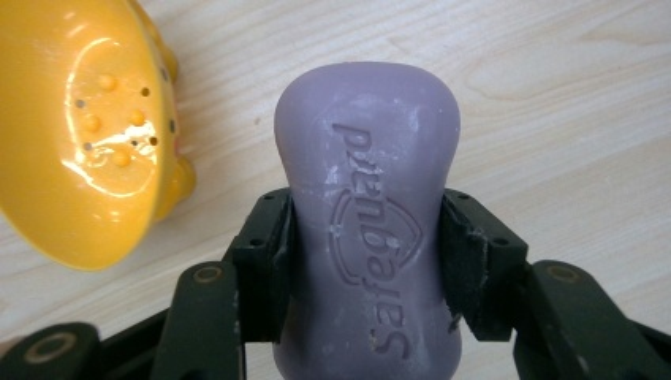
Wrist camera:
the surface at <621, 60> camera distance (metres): 0.20
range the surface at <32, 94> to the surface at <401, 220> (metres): 0.17
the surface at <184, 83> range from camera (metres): 0.19
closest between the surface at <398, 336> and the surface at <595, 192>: surface at <398, 336>
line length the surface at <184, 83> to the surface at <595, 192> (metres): 0.25
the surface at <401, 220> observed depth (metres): 0.08
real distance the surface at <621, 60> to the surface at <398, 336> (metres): 0.22
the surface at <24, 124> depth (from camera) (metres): 0.14
